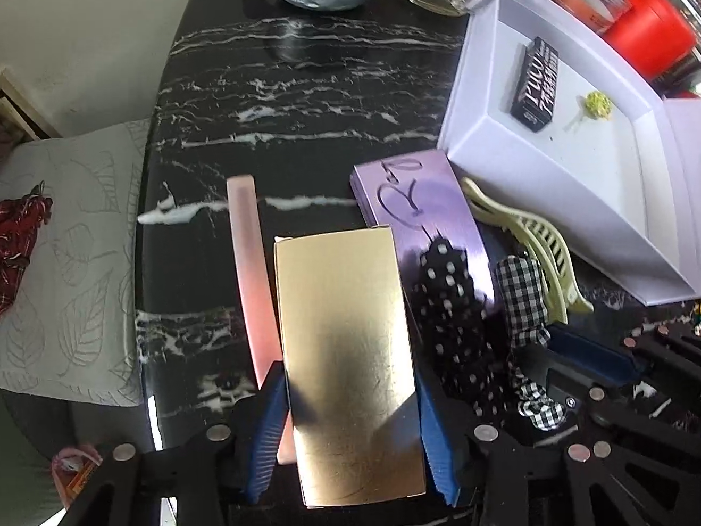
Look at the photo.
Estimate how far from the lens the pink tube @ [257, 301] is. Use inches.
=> 5.5 in
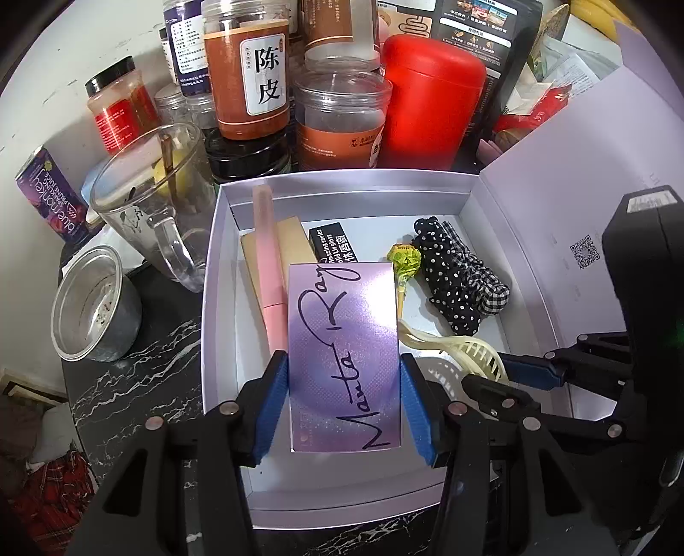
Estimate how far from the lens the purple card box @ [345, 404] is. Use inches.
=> 4.2 in
